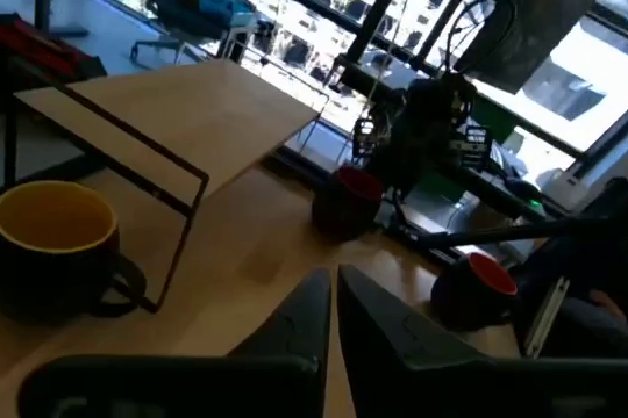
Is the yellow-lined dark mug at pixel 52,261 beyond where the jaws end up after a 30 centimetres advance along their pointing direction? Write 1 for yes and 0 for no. 0
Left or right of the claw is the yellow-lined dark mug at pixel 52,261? Left.
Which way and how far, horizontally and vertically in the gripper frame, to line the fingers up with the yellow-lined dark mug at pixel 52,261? 19.1 centimetres to the left / 7.4 centimetres down.
